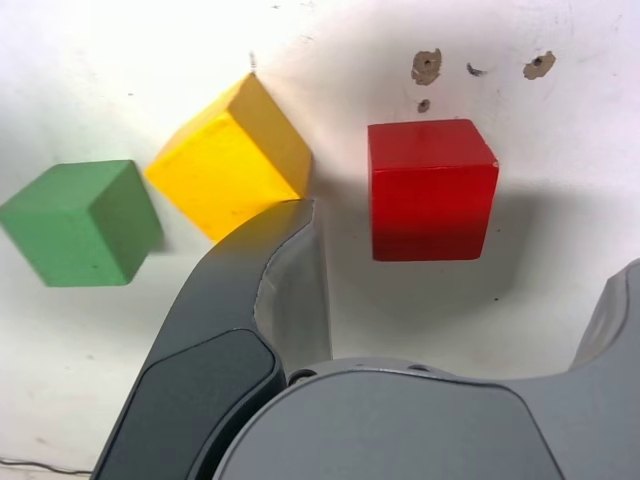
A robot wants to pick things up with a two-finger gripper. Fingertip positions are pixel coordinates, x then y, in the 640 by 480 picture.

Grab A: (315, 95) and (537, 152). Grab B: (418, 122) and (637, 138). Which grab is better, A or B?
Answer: A

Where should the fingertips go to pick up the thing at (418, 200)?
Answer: [[324, 174], [515, 176]]

